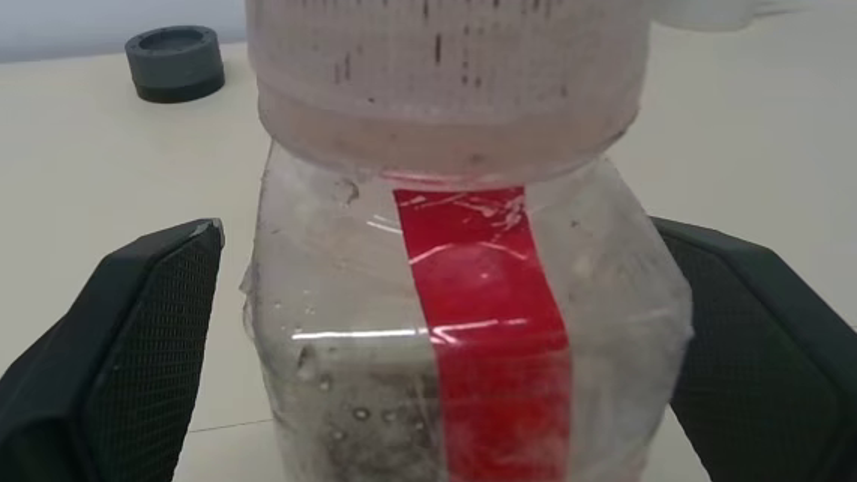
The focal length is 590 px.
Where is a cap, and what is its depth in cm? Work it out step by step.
Position in the image: (174, 60)
Edges: (132, 74), (220, 54)
Size in pixels = √((220 - 132)² + (74 - 54)²) = 90 px
True size ≈ 6.1 cm
Distance = focal length × true size / size in pixels = 590 × 6.1 / 90 = 40.0 cm
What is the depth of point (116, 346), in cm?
6.2
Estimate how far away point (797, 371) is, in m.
0.062
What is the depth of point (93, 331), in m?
0.063
